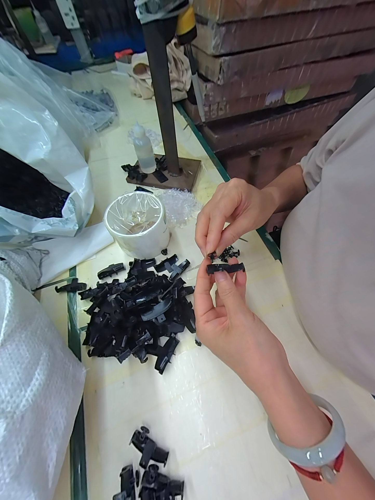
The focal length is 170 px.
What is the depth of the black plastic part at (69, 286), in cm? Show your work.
Opposite edges: (55, 290), (85, 283)
Real size ≈ 4.9 cm
Size in pixels = sqrt((85 - 55)^2 + (290 - 283)^2) = 31 px
Depth = focal length * real size / size in pixels = 170 * 4.9 / 31 = 26.9 cm
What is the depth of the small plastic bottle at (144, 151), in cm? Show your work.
Opposite edges: (136, 123), (150, 173)
Real size ≈ 10.6 cm
Size in pixels = sqrt((150 - 136)^2 + (173 - 123)^2) = 52 px
Depth = focal length * real size / size in pixels = 170 * 10.6 / 52 = 34.7 cm
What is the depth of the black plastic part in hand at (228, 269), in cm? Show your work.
Opposite edges: (206, 269), (244, 267)
Real size ≈ 4.2 cm
Size in pixels = sqrt((244 - 206)^2 + (269 - 267)^2) = 38 px
Depth = focal length * real size / size in pixels = 170 * 4.2 / 38 = 18.8 cm
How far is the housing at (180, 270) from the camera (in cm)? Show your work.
Opposite edges: (187, 259), (169, 279)
Real size ≈ 4.2 cm
Size in pixels = sqrt((187 - 169)^2 + (279 - 259)^2) = 27 px
Depth = focal length * real size / size in pixels = 170 * 4.2 / 27 = 26.4 cm
